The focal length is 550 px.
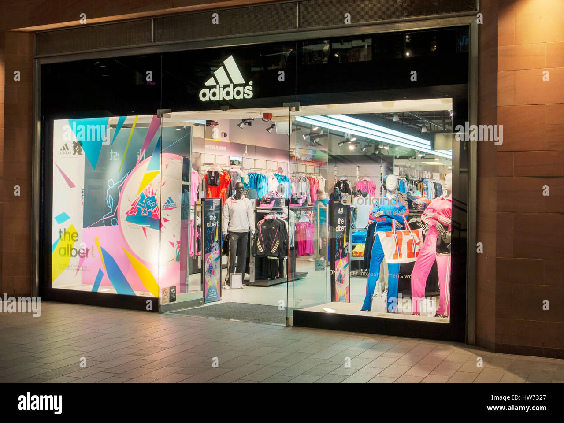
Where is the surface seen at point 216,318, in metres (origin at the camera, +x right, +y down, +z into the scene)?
(-0.76, 1.25, 6.44)

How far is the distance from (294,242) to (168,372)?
227 cm

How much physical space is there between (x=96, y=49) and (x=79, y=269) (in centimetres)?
286

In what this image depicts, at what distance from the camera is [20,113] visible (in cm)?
732

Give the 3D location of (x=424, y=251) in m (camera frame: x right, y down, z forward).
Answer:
(1.43, 0.41, 5.55)

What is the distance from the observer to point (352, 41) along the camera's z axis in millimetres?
5809

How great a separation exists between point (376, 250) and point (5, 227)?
4.87 meters

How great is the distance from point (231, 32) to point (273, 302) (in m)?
3.50

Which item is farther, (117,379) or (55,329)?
(55,329)

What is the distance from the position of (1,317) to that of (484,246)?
5.38 metres

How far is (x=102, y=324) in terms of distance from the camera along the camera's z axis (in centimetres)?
604

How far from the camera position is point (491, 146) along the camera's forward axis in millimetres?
5023

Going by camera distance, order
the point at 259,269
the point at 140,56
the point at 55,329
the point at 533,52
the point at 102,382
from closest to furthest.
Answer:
the point at 102,382
the point at 533,52
the point at 55,329
the point at 140,56
the point at 259,269

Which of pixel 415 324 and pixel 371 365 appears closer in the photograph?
pixel 371 365

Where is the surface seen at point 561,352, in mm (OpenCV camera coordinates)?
(2406, 1216, 4750)

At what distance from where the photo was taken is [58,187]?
7395 mm

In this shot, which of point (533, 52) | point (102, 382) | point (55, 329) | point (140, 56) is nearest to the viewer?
point (102, 382)

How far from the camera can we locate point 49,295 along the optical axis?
738cm

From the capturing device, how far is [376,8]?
223 inches

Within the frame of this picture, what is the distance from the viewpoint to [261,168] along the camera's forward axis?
1170 cm

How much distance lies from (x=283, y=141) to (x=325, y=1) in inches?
266

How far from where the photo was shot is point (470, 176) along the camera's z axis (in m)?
5.27

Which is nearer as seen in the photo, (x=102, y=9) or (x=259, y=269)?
(x=102, y=9)
